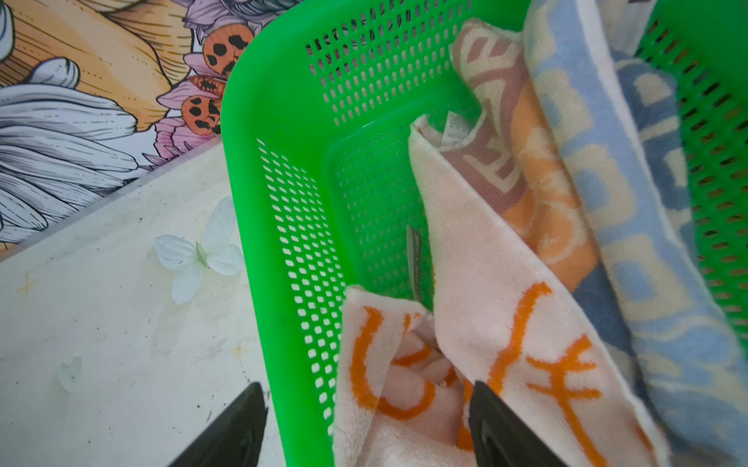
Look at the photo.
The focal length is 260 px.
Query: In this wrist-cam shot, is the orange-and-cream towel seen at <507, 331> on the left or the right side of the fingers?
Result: right
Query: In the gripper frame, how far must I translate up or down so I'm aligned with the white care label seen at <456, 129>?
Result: 72 millimeters up
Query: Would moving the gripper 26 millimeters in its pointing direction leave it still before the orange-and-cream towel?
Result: yes
